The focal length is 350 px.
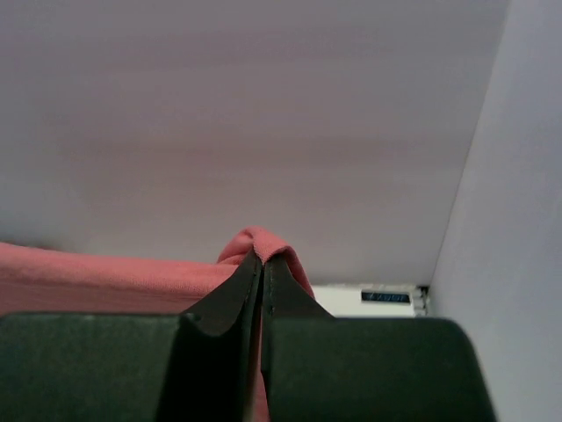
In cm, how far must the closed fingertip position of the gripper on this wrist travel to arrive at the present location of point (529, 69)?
47.3

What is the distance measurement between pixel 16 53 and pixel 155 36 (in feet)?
0.866

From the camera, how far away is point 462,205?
0.637 metres

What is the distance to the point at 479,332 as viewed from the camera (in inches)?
22.13

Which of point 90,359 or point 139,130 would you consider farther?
point 139,130

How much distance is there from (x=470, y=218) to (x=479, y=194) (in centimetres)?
5.2

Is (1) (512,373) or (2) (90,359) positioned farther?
(1) (512,373)

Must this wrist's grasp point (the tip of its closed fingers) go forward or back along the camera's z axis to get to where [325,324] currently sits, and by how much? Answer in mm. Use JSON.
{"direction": "back", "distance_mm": 116}

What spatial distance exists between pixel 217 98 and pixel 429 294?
2.121ft

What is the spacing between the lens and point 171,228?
802mm

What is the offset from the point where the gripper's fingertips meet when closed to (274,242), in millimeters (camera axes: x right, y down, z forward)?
(4, -7, -15)

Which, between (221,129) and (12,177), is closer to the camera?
(221,129)

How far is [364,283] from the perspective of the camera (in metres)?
0.838

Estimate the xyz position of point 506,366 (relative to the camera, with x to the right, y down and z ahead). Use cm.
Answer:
(31.4, 20.9, 47.5)

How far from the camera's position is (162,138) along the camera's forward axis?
662 mm

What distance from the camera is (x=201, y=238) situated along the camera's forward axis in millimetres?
810

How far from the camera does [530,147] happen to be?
42.5 centimetres

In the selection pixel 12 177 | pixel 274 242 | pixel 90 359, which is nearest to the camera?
pixel 90 359

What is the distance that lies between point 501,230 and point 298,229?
0.389 m

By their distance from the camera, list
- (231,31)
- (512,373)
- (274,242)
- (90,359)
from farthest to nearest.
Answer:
1. (231,31)
2. (512,373)
3. (274,242)
4. (90,359)

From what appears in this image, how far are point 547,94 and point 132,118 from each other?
2.102 feet

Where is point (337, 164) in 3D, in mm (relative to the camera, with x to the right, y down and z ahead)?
(107, -98, 653)

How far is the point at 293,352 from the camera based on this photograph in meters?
0.032

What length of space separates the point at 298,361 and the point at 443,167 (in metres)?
0.678

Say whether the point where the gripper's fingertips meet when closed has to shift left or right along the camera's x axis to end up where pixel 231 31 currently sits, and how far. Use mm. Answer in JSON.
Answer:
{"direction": "left", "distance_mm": 71}

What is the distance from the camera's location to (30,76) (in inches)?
24.29

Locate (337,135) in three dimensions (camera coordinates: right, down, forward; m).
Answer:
(0.101, -0.144, 0.617)
